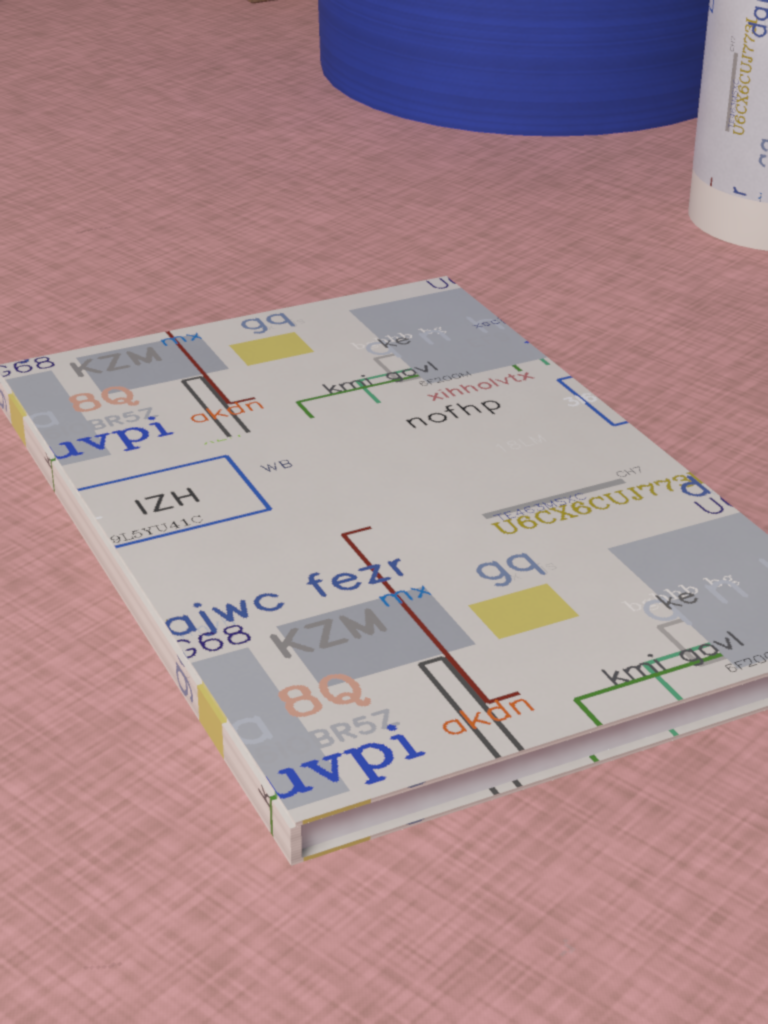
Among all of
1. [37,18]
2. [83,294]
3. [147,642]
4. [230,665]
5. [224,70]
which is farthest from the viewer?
[37,18]

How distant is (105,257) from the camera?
524 millimetres

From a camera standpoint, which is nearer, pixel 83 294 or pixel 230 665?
pixel 230 665

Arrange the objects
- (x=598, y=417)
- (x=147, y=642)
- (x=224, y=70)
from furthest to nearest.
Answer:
1. (x=224, y=70)
2. (x=598, y=417)
3. (x=147, y=642)

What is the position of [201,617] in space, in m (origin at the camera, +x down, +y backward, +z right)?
(0.021, -0.351, -0.036)

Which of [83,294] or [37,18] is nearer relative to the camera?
[83,294]

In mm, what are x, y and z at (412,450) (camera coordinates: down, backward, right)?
(-14, -409, 7)

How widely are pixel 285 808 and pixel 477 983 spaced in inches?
1.79

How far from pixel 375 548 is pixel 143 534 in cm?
5.0

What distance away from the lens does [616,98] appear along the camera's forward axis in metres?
0.61

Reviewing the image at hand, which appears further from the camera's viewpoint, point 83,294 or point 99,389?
point 83,294

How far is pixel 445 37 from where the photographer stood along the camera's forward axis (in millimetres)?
604

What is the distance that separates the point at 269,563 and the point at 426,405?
0.08 metres

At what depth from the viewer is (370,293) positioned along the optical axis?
481 mm

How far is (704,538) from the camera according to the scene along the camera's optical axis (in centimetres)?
37.7

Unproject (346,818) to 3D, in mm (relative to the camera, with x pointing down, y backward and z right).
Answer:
(53, -308, -7)

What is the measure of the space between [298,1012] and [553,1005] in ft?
0.13

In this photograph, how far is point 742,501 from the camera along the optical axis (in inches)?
16.09

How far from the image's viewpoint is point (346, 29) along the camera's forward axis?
636mm

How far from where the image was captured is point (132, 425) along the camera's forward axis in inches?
16.45

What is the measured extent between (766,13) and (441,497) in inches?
7.81

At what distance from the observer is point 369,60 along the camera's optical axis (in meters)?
0.63
